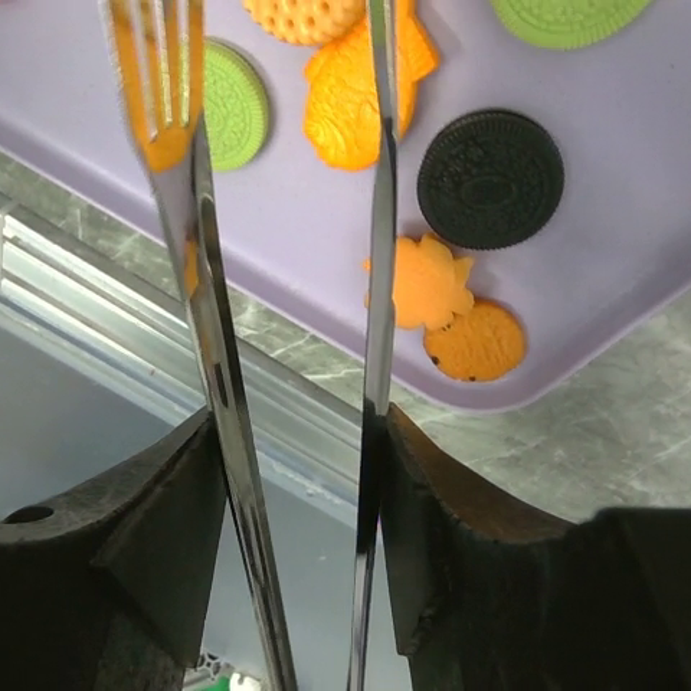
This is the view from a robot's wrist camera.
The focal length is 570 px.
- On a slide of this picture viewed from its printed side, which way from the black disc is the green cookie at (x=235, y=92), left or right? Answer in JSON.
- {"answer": "left"}
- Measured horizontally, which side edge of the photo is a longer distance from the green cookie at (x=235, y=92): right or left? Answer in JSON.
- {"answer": "right"}
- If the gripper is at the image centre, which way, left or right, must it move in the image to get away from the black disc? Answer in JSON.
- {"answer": "left"}
